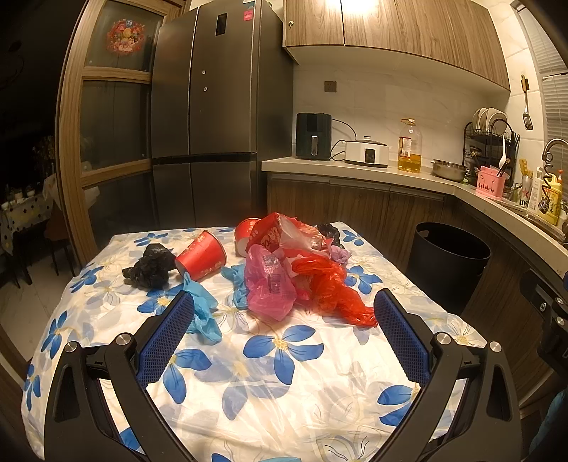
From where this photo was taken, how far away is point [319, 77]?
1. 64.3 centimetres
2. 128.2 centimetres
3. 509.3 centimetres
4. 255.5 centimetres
2.

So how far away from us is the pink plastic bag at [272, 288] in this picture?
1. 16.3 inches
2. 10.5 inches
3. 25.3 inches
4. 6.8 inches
2.

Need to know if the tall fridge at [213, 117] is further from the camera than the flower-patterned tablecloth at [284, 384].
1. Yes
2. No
1.

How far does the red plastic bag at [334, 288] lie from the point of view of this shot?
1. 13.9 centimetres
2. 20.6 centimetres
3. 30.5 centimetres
3.

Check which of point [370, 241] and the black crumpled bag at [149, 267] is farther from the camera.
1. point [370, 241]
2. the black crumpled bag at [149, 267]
1.

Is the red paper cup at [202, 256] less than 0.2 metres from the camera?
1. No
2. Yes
1.

